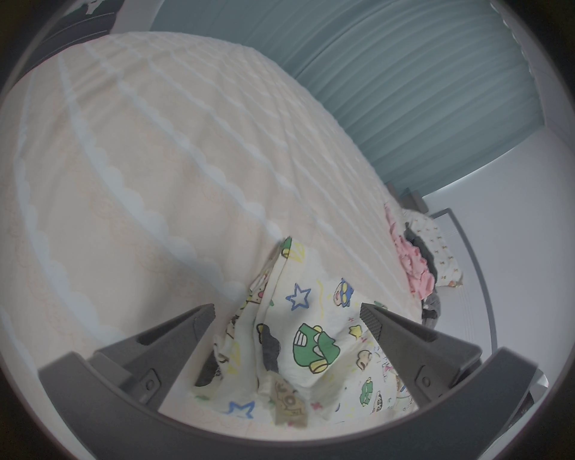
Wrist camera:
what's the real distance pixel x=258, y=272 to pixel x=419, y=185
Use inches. It comes to 77.3 inches.
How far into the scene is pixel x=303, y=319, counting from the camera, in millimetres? Pixel x=303, y=319 sits about 128 millimetres away.
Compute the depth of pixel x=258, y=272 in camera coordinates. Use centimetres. Roughly 13.5 centimetres.
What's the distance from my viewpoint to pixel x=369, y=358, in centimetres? 11.9 centimetres or so.
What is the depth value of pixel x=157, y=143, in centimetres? Looks like 11.1 centimetres.
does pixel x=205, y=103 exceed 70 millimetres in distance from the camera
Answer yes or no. Yes.
